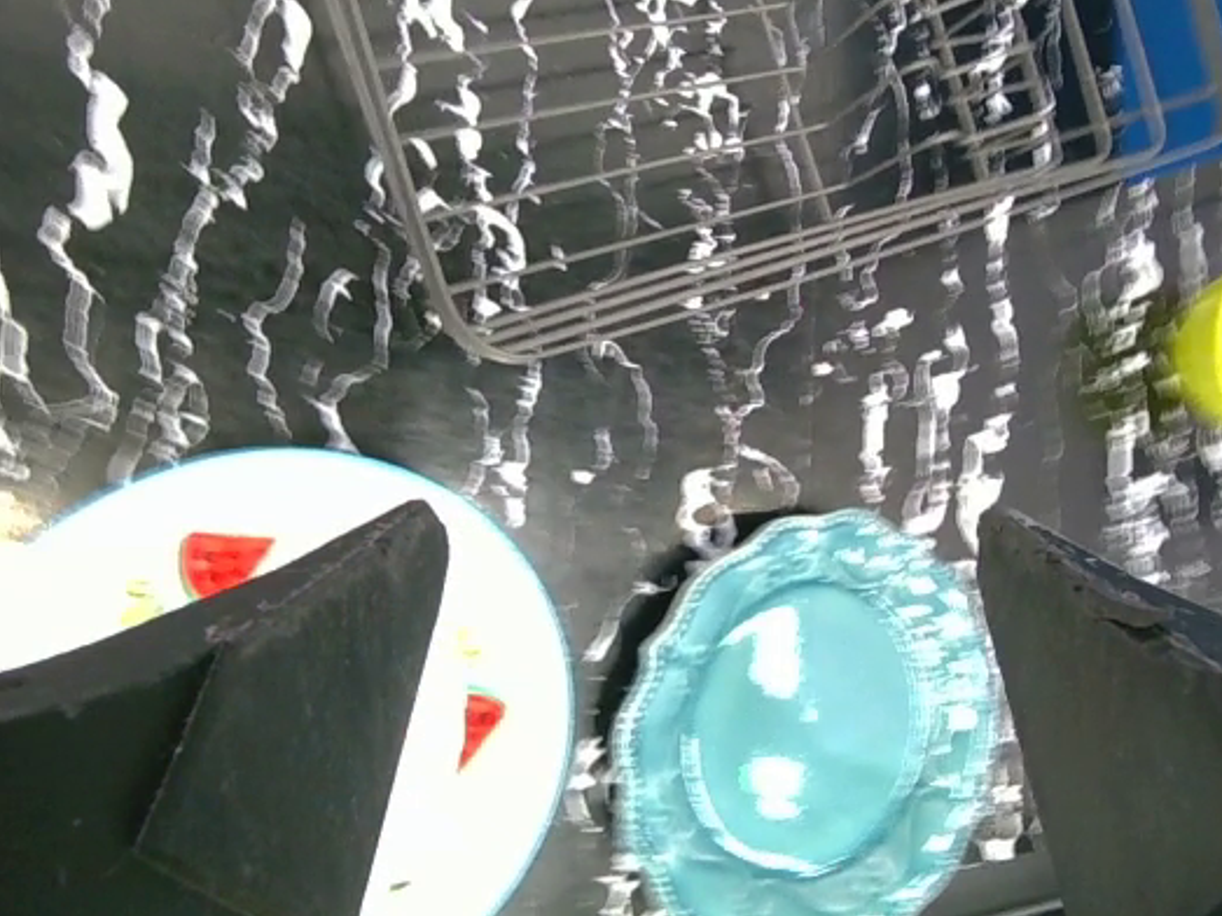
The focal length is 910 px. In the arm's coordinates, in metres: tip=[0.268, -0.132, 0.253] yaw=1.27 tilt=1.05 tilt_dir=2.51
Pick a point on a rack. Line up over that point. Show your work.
Rack: pixel (664, 85)
Going straight down, the gripper lands at: (419, 511)
Error right in the image ≈ 0.103 m
Error up in the image ≈ 0.199 m
Image right, in the arm's axes = (cos(yaw), sin(yaw)) = (cos(1.27), sin(1.27)) = (0.296, 0.955)
Image up, in the arm's axes = (-sin(yaw), cos(yaw)) = (-0.955, 0.296)
Move = error right · image right + error up · image up = 0.103 · (0.296, 0.955) + 0.199 · (-0.955, 0.296) = (-0.160, 0.157) m
Goal = tip + move = (0.268, -0.132) + (-0.160, 0.157) = (0.108, 0.025) m
Length of the move = √((-0.160)² + 0.157²) = 0.224 m
Lined up before moving (within 0.02 m)? 0.224 ≥ 0.02, so no
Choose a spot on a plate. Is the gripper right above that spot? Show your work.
Plate: pixel (804, 727)
Going straight down, the gripper lands at: (419, 511)
Error right in the image ≈ 0.179 m
Error up in the image ≈ -0.101 m
Image right, in the arm's axes = (cos(yaw), sin(yaw)) = (cos(1.27), sin(1.27)) = (0.296, 0.955)
Image up, in the arm's axes = (-sin(yaw), cos(yaw)) = (-0.955, 0.296)
Move = error right · image right + error up · image up = 0.179 · (0.296, 0.955) + (-0.101) · (-0.955, 0.296) = (0.149, 0.141) m
Goal = tip + move = (0.268, -0.132) + (0.149, 0.141) = (0.417, 0.009) m
Length of the move = √(0.149² + 0.141²) = 0.205 m
Lined up (within 0.02 m)? 0.205 ≥ 0.02, so no
